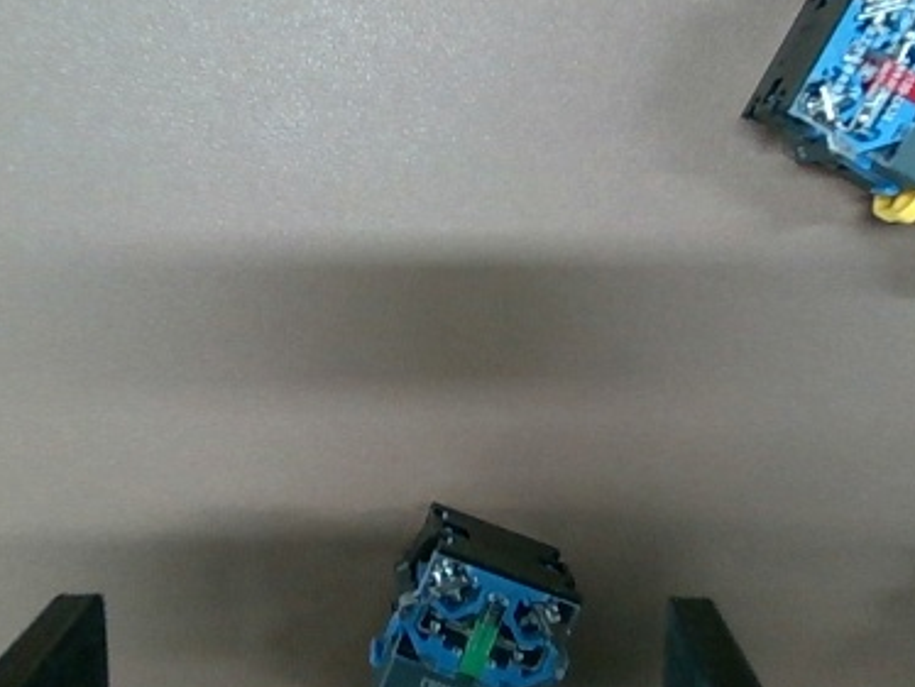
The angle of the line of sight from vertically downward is 12 degrees.
